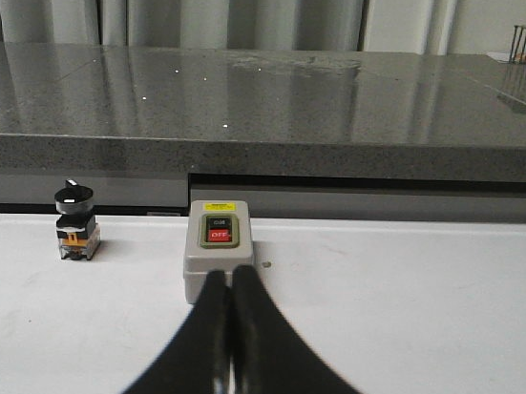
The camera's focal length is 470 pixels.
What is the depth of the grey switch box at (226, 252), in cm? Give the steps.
True size ≈ 5.7 cm
Edge pixels: (184, 252), (254, 252)
Apparent size = 254 − 184 = 70 px
Distance from the camera = focal length × true size / apparent size = 470 × 5.7 / 70 = 38.3 cm
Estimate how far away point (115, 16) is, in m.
1.05
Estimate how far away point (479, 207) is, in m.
0.54
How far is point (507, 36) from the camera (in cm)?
107.1
